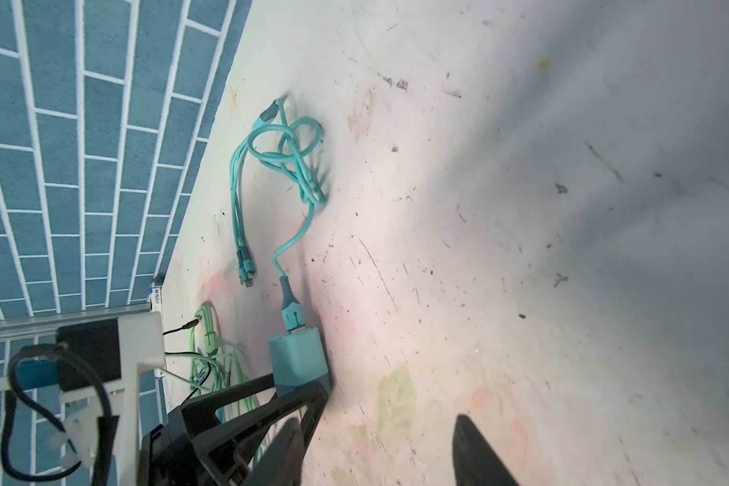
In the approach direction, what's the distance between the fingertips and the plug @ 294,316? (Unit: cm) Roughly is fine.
14
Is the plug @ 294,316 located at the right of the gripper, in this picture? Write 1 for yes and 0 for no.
0
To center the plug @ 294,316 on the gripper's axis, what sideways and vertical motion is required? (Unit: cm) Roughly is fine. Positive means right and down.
(-6, 7)
